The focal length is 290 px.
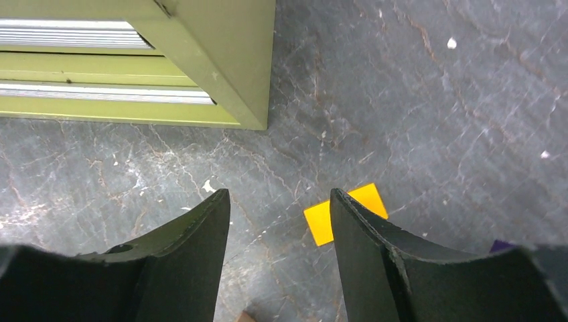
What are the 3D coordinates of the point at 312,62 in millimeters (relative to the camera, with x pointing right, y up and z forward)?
(22, 73, 213)

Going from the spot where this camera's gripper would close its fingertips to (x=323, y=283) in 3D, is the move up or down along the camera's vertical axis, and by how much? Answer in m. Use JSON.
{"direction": "down", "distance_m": 0.067}

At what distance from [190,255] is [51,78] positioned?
13.1cm

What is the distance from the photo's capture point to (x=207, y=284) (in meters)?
0.103

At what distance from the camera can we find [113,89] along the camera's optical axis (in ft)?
0.477

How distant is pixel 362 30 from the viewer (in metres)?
0.212

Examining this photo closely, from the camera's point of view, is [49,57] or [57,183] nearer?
[49,57]

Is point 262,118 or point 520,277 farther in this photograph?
point 262,118

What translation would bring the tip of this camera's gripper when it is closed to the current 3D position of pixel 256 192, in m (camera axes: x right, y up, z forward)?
(-0.017, -0.005, 0.060)

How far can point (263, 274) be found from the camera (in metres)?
0.204

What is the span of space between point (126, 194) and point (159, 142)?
0.046 m

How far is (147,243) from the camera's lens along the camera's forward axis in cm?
7.9

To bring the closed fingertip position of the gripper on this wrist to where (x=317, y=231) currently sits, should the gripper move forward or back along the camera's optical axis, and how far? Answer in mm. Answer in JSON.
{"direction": "forward", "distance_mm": 46}

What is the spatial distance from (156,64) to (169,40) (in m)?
0.059

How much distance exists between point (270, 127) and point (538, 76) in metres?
0.189

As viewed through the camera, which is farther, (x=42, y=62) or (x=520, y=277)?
(x=42, y=62)

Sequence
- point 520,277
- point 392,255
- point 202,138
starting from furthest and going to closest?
1. point 202,138
2. point 392,255
3. point 520,277

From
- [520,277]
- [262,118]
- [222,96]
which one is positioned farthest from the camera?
[262,118]

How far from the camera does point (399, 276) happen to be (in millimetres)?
62

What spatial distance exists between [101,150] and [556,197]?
326 millimetres

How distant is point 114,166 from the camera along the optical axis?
220 mm

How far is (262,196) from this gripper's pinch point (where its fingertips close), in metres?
0.061

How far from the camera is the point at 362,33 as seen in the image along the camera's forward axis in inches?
8.33

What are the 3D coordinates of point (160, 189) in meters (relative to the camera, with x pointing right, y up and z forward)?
(-0.091, -0.020, 0.215)

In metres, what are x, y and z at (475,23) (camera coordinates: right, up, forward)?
(0.138, 0.099, 0.205)

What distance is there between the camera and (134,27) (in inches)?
2.85

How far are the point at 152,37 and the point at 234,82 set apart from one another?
0.046m
